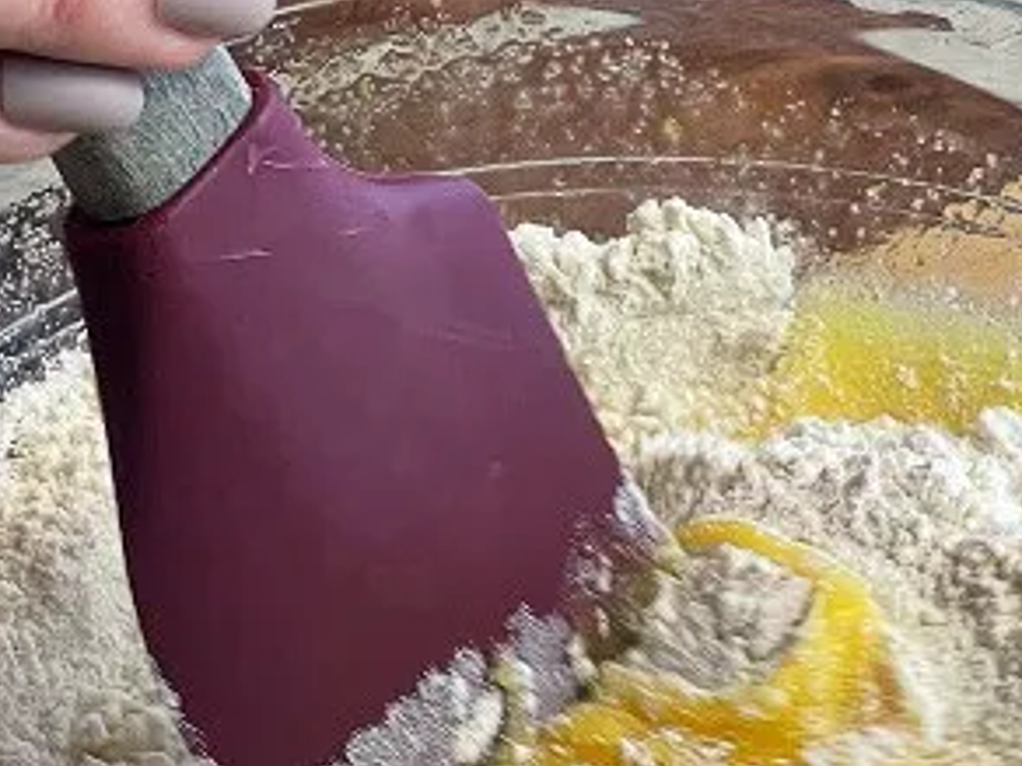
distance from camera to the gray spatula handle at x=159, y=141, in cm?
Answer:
42.5
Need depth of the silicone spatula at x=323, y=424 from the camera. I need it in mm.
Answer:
448
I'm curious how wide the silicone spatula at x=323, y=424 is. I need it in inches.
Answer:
2.2
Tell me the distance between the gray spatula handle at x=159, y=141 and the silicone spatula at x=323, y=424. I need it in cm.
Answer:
4.2
